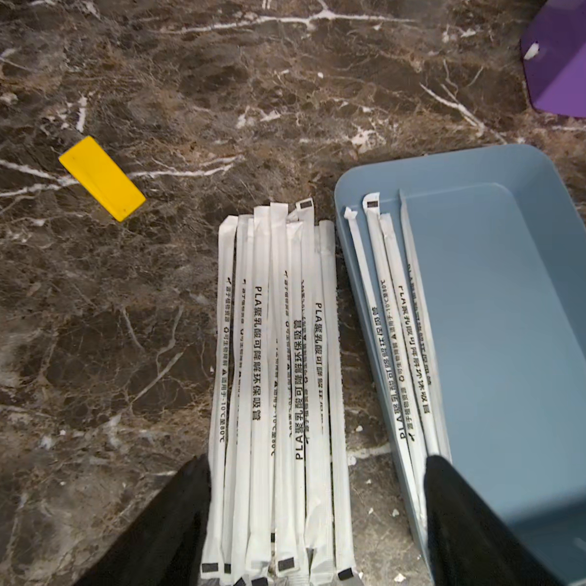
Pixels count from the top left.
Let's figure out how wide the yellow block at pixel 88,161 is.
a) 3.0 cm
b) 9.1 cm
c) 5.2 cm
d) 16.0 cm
a) 3.0 cm
